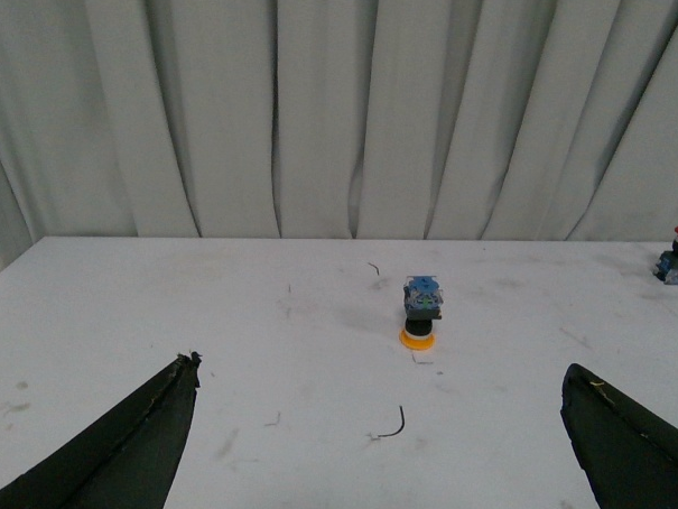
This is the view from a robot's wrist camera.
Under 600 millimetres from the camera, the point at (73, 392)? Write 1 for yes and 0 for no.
1
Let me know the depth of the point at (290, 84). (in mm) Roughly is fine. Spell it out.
Five hundred forty-five millimetres.
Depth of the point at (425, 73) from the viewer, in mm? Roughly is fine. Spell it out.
Five hundred thirty-eight millimetres.
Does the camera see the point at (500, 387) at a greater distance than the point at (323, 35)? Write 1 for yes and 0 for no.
0
